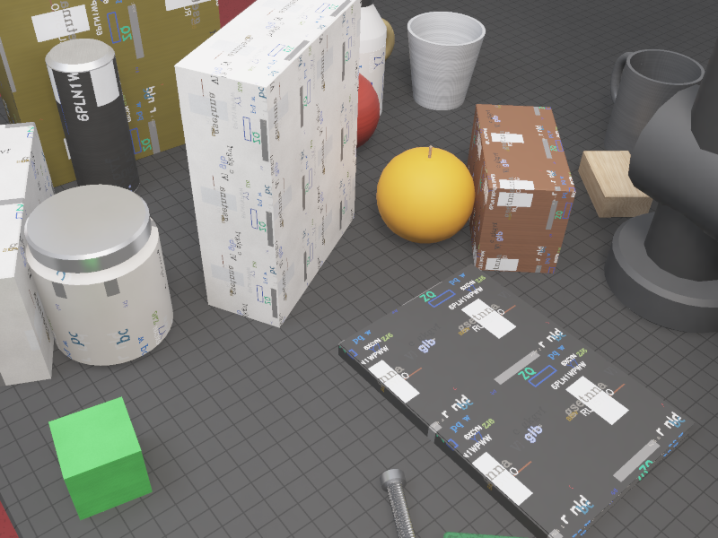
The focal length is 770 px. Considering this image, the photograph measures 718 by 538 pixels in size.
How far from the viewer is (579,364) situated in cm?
54.5

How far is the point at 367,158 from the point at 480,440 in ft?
1.128

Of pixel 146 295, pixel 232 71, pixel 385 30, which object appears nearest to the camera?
pixel 232 71

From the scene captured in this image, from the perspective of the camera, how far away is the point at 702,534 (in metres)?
0.463

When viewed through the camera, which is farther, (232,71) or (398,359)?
(398,359)

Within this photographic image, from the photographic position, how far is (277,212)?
0.513 metres

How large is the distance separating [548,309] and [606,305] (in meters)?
0.047

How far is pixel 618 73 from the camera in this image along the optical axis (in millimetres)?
790

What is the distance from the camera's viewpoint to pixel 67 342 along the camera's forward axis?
0.531m

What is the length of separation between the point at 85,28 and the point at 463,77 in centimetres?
37.0

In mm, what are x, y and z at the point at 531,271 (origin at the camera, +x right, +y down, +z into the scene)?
(141, 2, 632)

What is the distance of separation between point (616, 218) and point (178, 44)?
1.386ft

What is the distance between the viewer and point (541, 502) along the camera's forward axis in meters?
0.462

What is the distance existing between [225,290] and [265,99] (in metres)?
0.175

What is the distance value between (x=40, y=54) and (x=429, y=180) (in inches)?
12.99

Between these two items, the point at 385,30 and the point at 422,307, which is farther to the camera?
the point at 385,30

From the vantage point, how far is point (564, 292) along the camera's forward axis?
61.7 centimetres

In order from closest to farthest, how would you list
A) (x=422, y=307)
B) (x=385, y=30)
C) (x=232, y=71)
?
(x=232, y=71)
(x=422, y=307)
(x=385, y=30)

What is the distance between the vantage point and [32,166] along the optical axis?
0.572 m

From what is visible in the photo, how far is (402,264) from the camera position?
636mm

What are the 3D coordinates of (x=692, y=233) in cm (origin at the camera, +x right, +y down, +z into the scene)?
(24.0, -2.5, 55.6)

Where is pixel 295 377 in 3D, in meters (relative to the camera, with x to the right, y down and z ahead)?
(-0.045, 0.076, 0.544)
